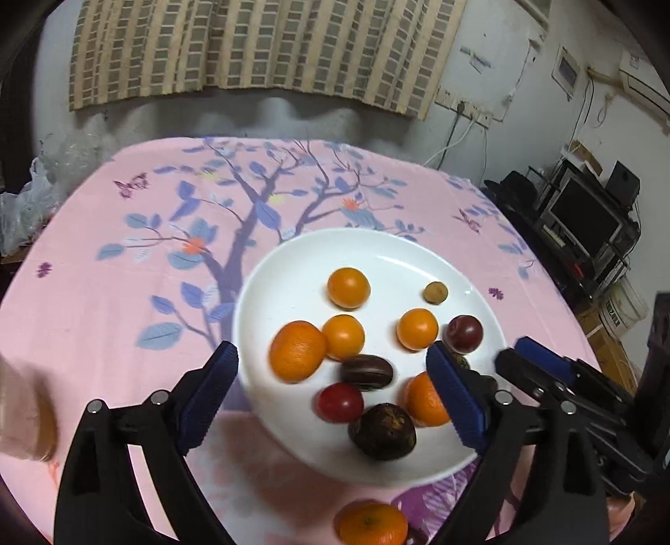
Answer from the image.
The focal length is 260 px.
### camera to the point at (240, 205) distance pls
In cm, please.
roughly 31.5 centimetres

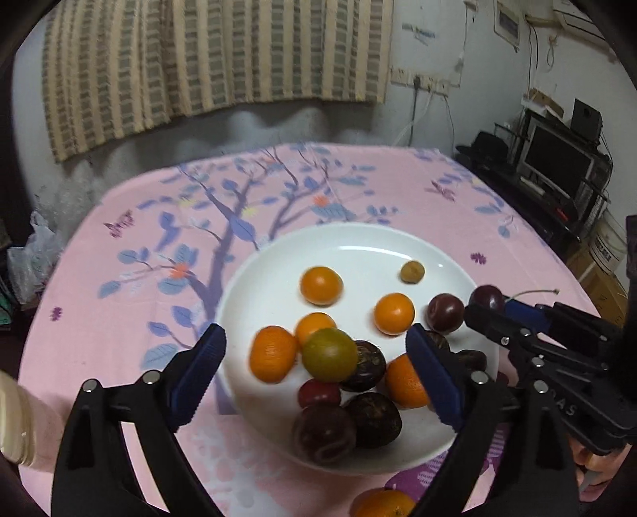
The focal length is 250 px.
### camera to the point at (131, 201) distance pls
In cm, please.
roughly 37.2 centimetres

